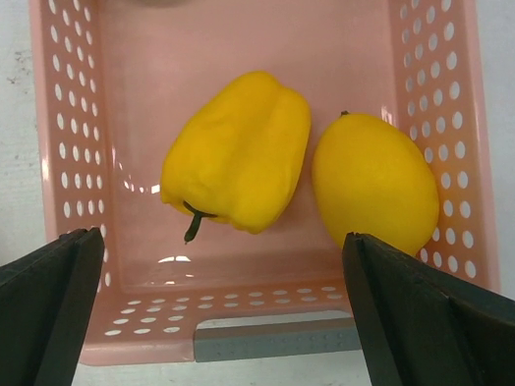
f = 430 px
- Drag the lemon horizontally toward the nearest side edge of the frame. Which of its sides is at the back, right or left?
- Left
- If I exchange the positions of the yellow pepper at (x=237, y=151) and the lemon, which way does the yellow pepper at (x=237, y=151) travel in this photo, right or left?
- Right
